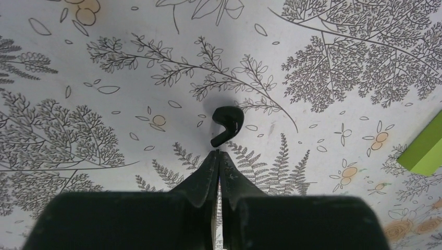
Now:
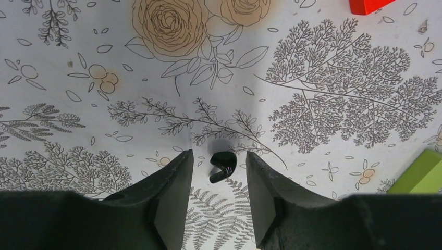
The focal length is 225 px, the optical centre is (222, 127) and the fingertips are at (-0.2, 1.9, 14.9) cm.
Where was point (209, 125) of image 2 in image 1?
[213, 73]
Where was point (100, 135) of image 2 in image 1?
[78, 84]
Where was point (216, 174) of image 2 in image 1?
[219, 135]
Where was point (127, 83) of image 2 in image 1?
[113, 12]
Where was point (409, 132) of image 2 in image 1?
[429, 88]
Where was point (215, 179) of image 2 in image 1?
[217, 142]
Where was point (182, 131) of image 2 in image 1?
[180, 81]
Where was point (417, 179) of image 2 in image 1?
[429, 146]
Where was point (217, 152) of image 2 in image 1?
[222, 107]
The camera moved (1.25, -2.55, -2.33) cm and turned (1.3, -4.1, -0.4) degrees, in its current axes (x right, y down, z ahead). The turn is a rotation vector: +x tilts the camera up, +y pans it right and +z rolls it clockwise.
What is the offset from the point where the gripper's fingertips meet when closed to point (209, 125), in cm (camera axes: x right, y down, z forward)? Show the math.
Match in image 1: (213, 73)
Lens distortion: small
Corrected for the turn = (213, 73) rotated by (-1.3, 4.1, 0.4) degrees = (229, 78)
Parallax in y = 78 - 125 = -47 px
Pixels from centre = 78 - 127 = -49 px
Depth = (focal length * move down - pixels from centre * move ahead) / parallax = (225 * (-2.55) - (-49) * (-2.33)) / (-47) = (-573.75 - 114.17) / (-47) = -687.92 / (-47) = 14.6 cm
Right of the camera = (x - centre x) * depth / focal length = (209 - 222) * 14.6 / 225 = -0.8 cm
Down from the camera = (y - centre y) * depth / focal length = (125 - 127) * 14.6 / 225 = -0.1 cm
From the fingertips = (right, down, depth) - fingertips = (-0.8, -0.1, 14.6) - (-0.2, 1.9, 14.9) = (-0.6, -2.0, -0.3) cm
Between the fingers? maybe
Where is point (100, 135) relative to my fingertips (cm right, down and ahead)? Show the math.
Match in image 1: (78, 84)
Lens distortion: small
Corrected for the turn = (78, 84) rotated by (-1.3, 4.1, 0.4) degrees = (101, 90)
Parallax in y = 90 - 135 = -45 px
Pixels from centre = 90 - 127 = -37 px
Depth = (focal length * move down - pixels from centre * move ahead) / parallax = (225 * (-2.55) - (-37) * (-2.33)) / (-45) = (-573.75 - 86.21) / (-45) = -659.96 / (-45) = 14.7 cm
Right of the camera = (x - centre x) * depth / focal length = (100 - 222) * 14.7 / 225 = -8.0 cm
Down from the camera = (y - centre y) * depth / focal length = (135 - 127) * 14.7 / 225 = 0.5 cm
From the fingertips = (right, down, depth) - fingertips = (-8.0, 0.5, 14.7) - (-0.2, 1.9, 14.9) = (-7.8, -1.4, -0.2) cm
Between the fingers? no
